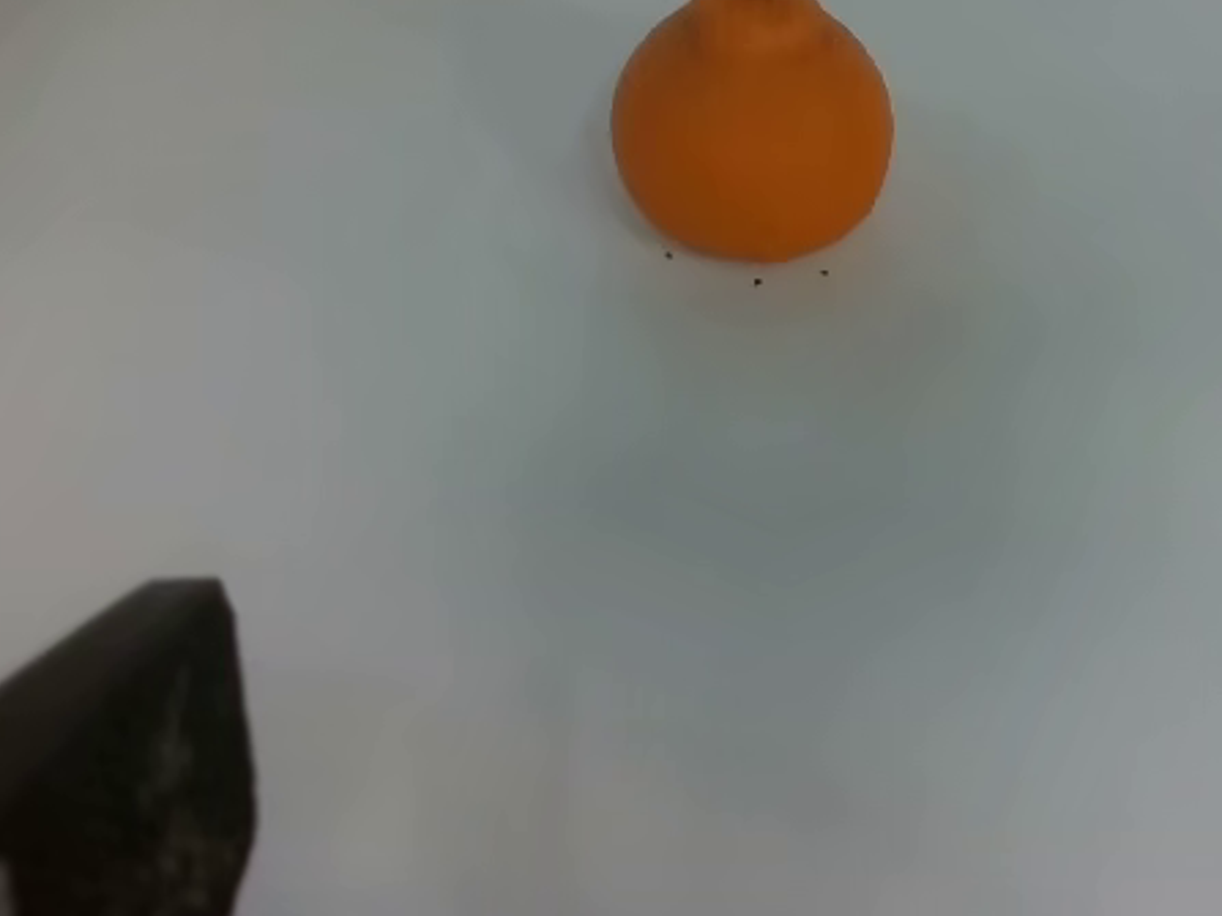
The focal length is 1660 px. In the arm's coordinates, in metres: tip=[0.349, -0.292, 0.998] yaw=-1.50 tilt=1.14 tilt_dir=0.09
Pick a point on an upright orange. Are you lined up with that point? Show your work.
Upright orange: pixel (750, 129)
Spot straight below the gripper: below the image
Error right in the image ≈ -0.010 m
Error up in the image ≈ 0.276 m
Image right, in the arm's axes = (cos(yaw), sin(yaw)) = (cos(-1.50), sin(-1.50)) = (0.071, -0.997)
Image up, in the arm's axes = (-sin(yaw), cos(yaw)) = (0.997, 0.071)
Move = error right × image right + error up × image up = -0.010 × (0.071, -0.997) + 0.276 × (0.997, 0.071) = (0.274, 0.030) m
New position = tip + move = (0.349, -0.292) + (0.274, 0.030) = (0.623, -0.262) m
Length of the move = √(0.274² + 0.030²) = 0.276 m
Lined up (within 0.02 m)? 0.276 ≥ 0.02, so no
